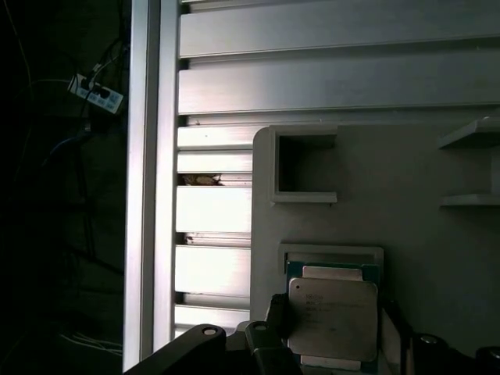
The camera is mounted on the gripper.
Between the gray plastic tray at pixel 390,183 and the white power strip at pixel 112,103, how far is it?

Roughly 1055 mm

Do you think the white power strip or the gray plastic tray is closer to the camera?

The gray plastic tray

